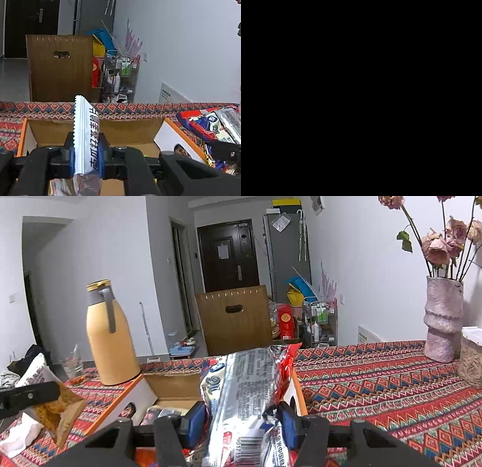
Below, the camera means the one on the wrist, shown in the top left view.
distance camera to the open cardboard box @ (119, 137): 0.5 meters
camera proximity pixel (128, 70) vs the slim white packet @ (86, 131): the slim white packet @ (86, 131)
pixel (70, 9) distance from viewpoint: 4.3 meters
